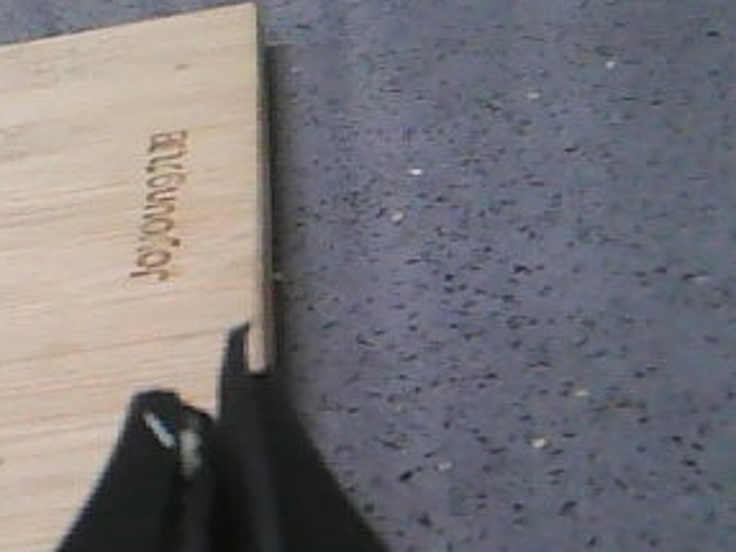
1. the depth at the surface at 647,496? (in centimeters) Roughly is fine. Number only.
22
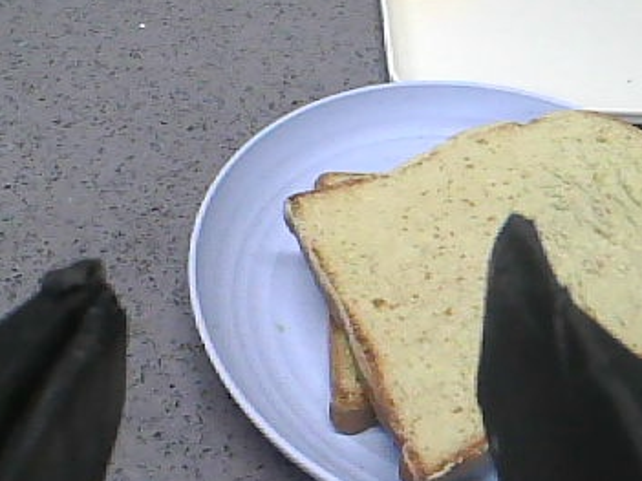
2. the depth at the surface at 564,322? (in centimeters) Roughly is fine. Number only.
10
